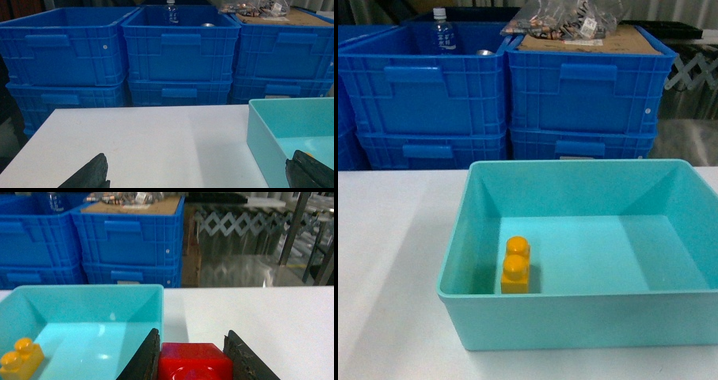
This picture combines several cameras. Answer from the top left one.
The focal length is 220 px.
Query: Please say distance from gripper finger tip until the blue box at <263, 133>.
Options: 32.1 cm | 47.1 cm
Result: 32.1 cm
